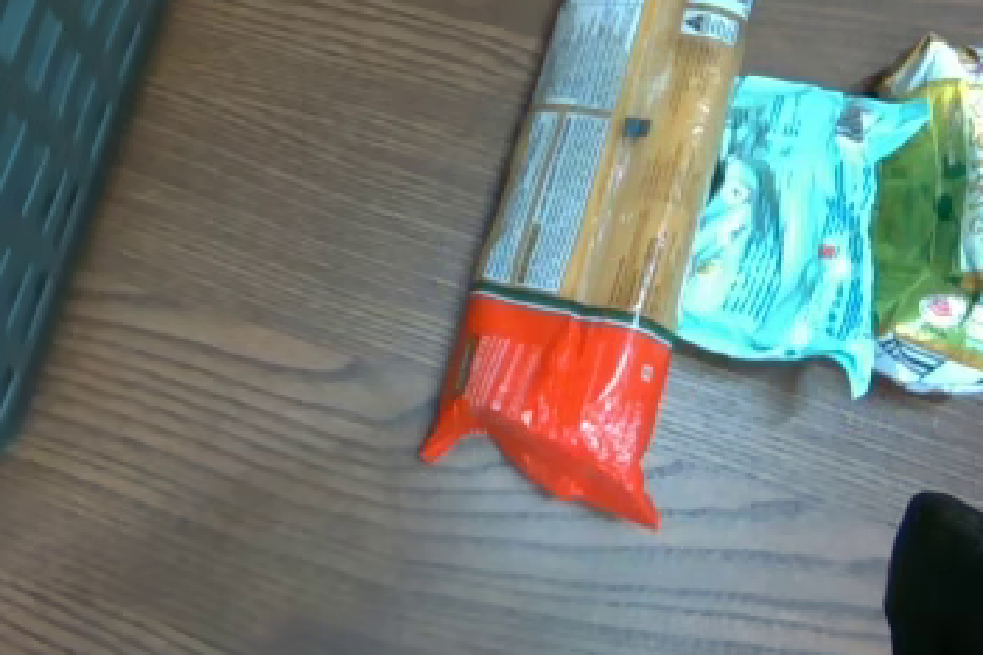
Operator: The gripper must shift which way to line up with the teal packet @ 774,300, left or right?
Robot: Confirmed: right.
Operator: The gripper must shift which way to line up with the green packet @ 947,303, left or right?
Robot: Confirmed: right.
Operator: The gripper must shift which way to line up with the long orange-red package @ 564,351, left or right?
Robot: Confirmed: right.
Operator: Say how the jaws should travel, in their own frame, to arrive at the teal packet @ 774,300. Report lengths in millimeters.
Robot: Move the gripper 141mm right, 102mm down and 219mm forward.
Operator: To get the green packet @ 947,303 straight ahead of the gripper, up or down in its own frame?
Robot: Move the gripper down.
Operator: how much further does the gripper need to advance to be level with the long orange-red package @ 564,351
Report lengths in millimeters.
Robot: Around 202mm forward.
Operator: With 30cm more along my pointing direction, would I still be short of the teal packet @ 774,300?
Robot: No
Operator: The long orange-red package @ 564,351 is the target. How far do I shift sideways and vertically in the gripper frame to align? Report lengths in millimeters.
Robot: The gripper should go 60mm right and 112mm down.
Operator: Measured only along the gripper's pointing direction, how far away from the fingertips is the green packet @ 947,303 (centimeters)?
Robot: Roughly 20.2cm.
